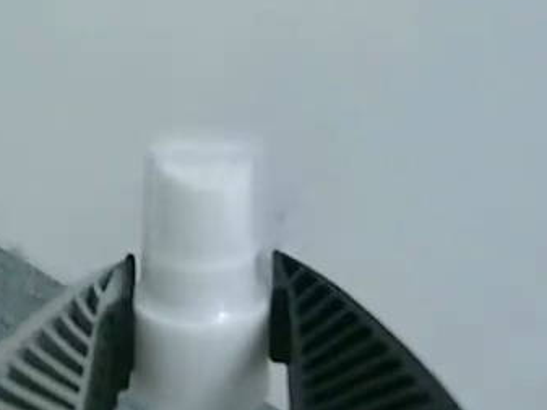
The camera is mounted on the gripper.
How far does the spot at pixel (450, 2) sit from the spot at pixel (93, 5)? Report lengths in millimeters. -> Approximately 248 millimeters.
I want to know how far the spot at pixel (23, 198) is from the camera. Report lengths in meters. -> Approximately 0.572 meters.
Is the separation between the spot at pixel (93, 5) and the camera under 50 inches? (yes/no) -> Yes.
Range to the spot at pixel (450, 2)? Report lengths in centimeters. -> Approximately 52.1 centimeters.
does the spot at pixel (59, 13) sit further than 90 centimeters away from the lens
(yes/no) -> No.
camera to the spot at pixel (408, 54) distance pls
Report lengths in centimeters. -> Approximately 54.2 centimeters.
